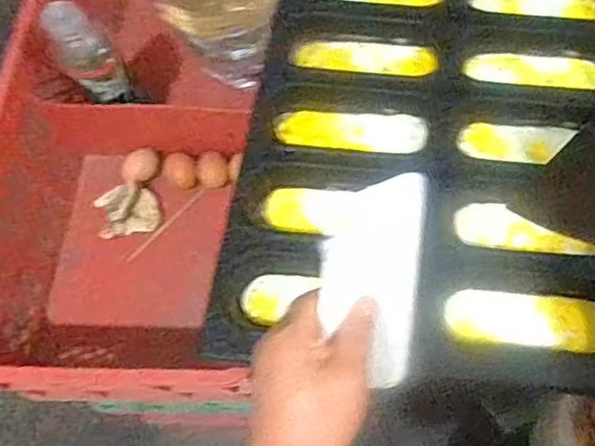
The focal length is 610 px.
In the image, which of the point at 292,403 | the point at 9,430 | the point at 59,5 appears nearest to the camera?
the point at 292,403

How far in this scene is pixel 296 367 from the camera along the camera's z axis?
1.175 ft

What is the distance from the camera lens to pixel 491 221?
0.591 m

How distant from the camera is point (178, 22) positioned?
2.823ft

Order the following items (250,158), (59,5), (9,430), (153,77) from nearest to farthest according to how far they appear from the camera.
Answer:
(250,158), (59,5), (153,77), (9,430)

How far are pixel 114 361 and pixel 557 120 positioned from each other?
0.621 m

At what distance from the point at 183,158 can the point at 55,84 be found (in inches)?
6.73

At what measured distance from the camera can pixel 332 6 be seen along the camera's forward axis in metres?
0.734

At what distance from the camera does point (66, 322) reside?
0.867 meters

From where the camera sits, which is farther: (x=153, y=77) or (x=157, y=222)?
(x=153, y=77)

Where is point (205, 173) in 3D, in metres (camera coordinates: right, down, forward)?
(-0.114, -0.067, 0.879)

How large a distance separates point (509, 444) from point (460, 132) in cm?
80.5

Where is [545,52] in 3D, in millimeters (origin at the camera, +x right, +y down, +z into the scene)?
(284, -197, 656)

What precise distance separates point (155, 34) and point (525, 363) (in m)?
0.736

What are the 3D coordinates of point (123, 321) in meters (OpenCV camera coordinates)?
(-0.214, 0.128, 0.884)

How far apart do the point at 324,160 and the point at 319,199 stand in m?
0.043

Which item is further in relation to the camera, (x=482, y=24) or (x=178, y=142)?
(x=178, y=142)

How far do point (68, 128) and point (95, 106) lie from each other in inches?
1.67

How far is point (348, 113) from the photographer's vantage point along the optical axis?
2.228ft

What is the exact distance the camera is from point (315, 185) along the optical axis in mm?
647

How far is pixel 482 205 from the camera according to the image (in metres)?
0.599

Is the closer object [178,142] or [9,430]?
[178,142]

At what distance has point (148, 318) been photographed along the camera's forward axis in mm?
896
